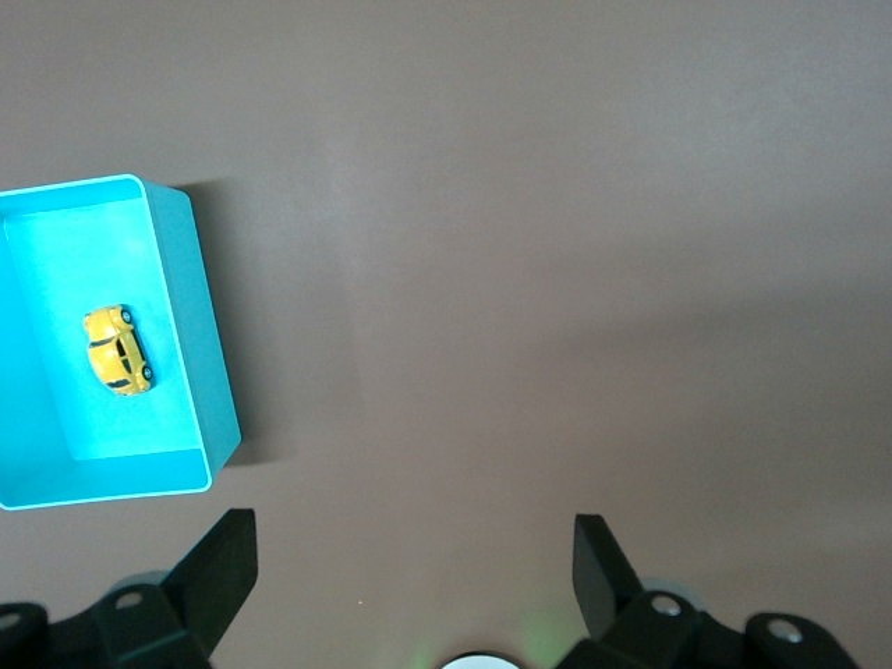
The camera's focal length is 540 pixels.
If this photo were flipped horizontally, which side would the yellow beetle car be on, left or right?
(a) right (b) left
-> (a) right
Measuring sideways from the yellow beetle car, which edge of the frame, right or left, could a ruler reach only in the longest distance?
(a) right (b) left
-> (a) right
